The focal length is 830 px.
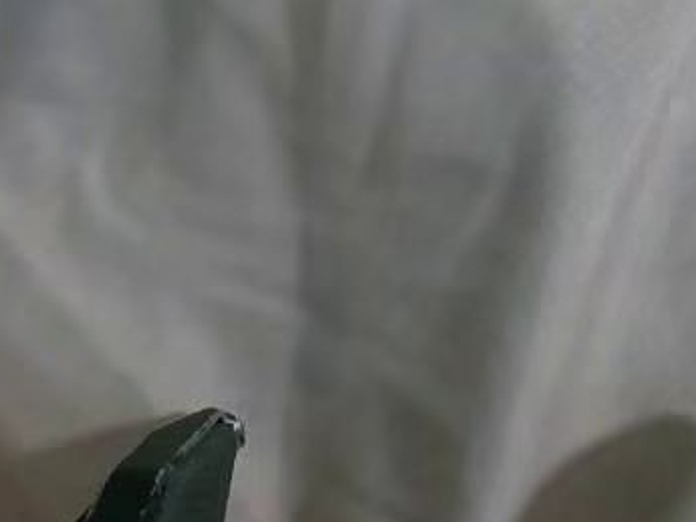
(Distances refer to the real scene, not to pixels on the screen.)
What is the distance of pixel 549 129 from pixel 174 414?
0.07 metres

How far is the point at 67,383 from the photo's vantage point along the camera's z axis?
0.415 ft

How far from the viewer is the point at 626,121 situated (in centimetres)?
10.5

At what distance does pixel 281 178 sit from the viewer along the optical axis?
117 mm

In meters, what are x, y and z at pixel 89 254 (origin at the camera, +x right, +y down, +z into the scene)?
(-0.037, -0.001, 0.124)

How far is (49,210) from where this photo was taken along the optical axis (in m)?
0.12

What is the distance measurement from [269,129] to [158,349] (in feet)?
0.12

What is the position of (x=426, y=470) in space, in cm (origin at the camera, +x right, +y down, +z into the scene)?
(1.1, 2.9, 11.3)

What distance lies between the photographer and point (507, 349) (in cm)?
10.8

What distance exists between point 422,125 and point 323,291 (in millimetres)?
27

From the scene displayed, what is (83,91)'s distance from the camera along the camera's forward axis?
4.81 inches

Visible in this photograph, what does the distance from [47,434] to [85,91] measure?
0.169ft

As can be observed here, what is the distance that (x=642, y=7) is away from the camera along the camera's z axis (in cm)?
10.4

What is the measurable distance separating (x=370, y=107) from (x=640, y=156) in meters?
0.04

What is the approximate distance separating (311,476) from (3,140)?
6.6 centimetres

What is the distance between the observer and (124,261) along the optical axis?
0.405 feet

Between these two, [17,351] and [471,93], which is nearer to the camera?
[471,93]

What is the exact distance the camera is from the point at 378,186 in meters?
0.11

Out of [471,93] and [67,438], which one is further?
[67,438]

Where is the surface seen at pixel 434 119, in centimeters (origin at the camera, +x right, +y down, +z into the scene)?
(1.1, -1.8, 10.8)
